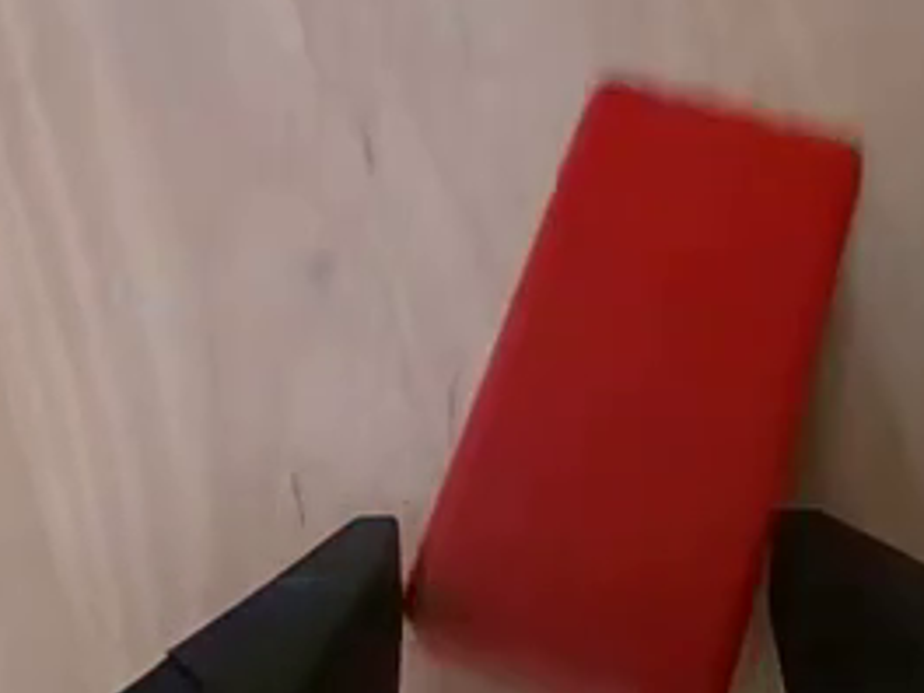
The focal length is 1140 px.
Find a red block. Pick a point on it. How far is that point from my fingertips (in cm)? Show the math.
Where the fingertips would meet: at (586, 585), depth ≈ 11.0 cm
Red block: at (631, 383), depth ≈ 10.3 cm
Ahead = object depth - fingertip depth = 10.3 - 11.0 = -0.7 cm
Right of the fingertips ≈ 0.4 cm
Down from the fingertips ≈ -1.9 cm
Distance = sqrt(ahead^2 + right^2 + down^2) = sqrt((-0.7)^2 + 0.4^2 + (-1.9)^2) = 2.1 cm
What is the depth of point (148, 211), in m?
0.129
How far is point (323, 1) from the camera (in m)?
0.126
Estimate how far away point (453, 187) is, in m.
0.123
